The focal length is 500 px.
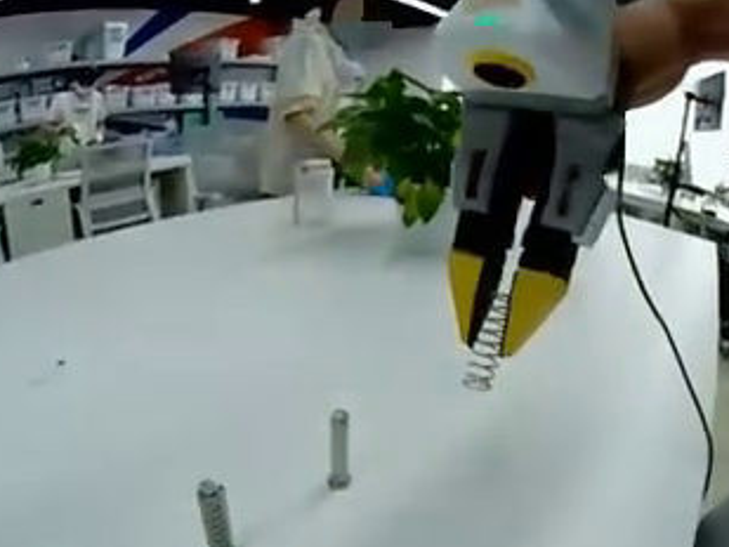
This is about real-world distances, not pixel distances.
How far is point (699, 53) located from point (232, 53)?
6.302m

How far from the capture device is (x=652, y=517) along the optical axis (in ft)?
0.934

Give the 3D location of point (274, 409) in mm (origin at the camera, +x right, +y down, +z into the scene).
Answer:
(-78, 114, 411)

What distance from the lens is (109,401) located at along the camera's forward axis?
41.1 cm

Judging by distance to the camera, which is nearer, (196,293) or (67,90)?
(196,293)

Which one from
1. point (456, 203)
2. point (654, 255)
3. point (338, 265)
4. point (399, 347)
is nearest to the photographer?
point (456, 203)

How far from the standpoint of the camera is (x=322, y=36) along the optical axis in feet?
5.606

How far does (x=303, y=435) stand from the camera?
378 millimetres

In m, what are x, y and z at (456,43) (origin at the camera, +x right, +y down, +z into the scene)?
(0.037, -0.099, 0.193)

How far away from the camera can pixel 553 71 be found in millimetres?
186

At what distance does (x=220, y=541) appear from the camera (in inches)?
9.65

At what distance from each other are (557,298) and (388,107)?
70.8 centimetres

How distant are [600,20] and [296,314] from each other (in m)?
0.504

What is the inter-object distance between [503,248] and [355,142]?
2.234ft

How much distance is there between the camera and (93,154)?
268.7 cm

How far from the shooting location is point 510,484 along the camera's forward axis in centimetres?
32.5

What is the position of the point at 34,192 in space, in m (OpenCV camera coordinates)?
(-1.913, -0.579, 2.449)

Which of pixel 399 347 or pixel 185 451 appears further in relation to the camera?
pixel 399 347

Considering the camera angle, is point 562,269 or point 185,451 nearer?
point 562,269

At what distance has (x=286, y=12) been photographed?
6233mm

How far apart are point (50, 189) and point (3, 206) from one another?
30.7 centimetres

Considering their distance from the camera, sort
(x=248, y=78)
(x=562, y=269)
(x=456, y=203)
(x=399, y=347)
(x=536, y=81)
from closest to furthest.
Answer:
(x=536, y=81) → (x=562, y=269) → (x=456, y=203) → (x=399, y=347) → (x=248, y=78)

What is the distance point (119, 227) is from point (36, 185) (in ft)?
2.139
